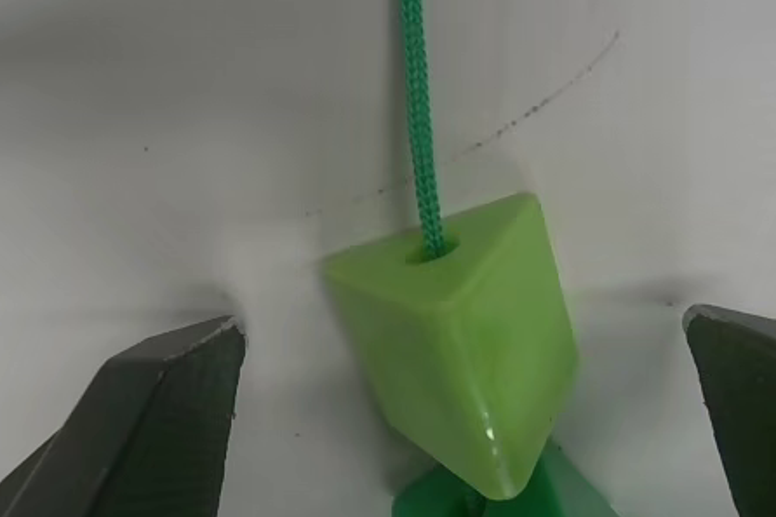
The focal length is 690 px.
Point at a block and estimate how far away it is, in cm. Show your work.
Pixel: (461, 335)
Edge pixels: (438, 260), (515, 495)
Apparent size = sqrt((515 - 438)^2 + (495 - 260)^2) = 247 px
Actual size: about 3.0 cm
Depth = focal length * actual size / apparent size = 690 * 3.0 / 247 = 8.4 cm
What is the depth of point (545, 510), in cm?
8.9
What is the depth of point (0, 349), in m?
0.108
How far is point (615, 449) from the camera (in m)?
0.115
